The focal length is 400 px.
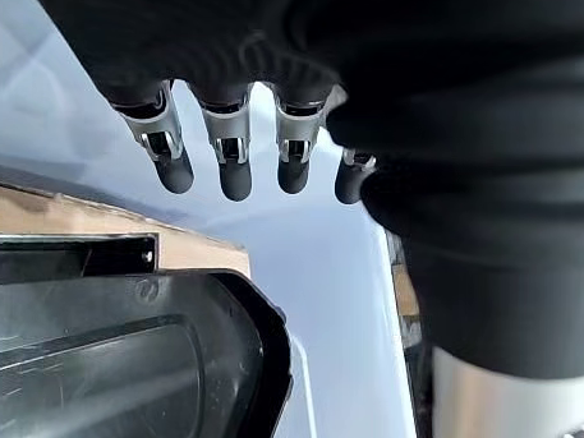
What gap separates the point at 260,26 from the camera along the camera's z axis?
0.066 m

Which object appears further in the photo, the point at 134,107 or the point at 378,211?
the point at 134,107

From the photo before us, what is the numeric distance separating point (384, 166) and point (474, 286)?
23 millimetres

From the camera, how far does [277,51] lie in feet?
0.241

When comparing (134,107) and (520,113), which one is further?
(134,107)

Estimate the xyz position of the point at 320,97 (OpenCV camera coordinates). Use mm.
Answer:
(7, -31, 112)

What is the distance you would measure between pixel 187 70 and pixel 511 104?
0.189 feet

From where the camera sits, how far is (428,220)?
2.31 inches

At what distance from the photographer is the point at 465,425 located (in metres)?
0.066

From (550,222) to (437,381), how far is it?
33 millimetres

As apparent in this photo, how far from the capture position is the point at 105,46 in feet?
0.254

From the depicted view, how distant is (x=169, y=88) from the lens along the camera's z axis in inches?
4.95

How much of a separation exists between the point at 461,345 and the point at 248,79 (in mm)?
63

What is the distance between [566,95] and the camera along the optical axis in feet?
0.158

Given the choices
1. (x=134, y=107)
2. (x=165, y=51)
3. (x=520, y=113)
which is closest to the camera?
(x=520, y=113)

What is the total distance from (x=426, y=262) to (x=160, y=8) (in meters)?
0.057

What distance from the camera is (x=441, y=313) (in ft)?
0.212

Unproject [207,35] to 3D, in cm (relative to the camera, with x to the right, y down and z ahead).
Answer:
(-1.4, -3.0, 7.1)

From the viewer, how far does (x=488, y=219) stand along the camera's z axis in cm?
5.4

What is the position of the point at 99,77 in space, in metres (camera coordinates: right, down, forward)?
(-0.042, -0.030, 0.089)

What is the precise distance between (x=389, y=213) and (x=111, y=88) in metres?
0.072

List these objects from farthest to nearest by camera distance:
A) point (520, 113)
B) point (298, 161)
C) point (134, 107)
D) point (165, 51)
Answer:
point (298, 161), point (134, 107), point (165, 51), point (520, 113)

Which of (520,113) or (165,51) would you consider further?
(165,51)
